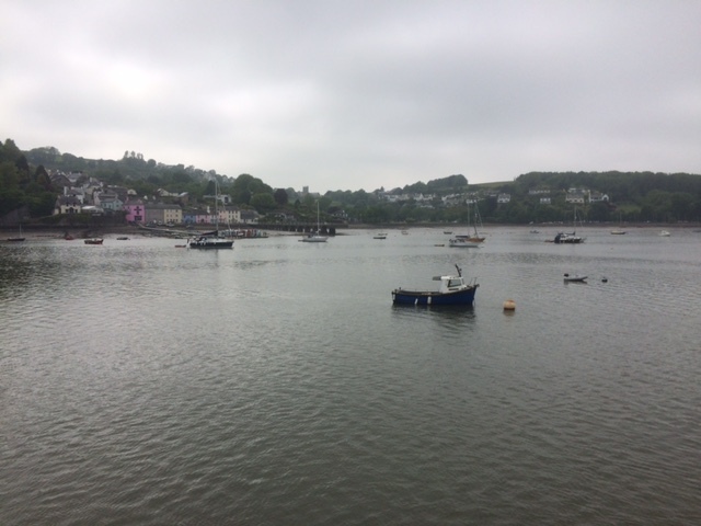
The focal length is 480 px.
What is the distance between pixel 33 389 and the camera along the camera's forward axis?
81.6ft

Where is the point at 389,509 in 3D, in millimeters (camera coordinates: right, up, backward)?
(1224, -7741, -15094)

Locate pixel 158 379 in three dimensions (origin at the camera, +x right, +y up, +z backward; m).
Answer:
(-10.63, -6.45, -26.52)

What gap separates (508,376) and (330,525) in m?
16.2

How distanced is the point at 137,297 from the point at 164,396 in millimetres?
33251

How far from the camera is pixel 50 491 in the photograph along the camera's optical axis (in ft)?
52.0

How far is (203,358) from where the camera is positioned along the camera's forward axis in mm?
30578

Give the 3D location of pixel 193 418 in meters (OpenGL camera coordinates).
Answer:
(-7.02, -6.92, -21.42)

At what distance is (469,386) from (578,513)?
10906 mm

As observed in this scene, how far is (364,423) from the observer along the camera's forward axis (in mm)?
20953

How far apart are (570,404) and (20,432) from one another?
24.6 meters

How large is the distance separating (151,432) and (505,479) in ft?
46.4

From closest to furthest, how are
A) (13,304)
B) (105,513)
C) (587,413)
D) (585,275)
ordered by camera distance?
(105,513) → (587,413) → (13,304) → (585,275)

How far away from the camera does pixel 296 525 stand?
14320 mm

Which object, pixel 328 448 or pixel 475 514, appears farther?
pixel 328 448

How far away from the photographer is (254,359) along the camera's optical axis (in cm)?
3030

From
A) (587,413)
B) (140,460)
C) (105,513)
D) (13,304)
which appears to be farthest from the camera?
(13,304)

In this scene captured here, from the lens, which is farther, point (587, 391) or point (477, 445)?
point (587, 391)

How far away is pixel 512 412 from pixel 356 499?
32.2 feet

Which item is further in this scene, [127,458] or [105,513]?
[127,458]

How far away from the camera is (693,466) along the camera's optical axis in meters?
17.5

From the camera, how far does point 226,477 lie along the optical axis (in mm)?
16703

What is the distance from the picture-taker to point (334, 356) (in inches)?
1221
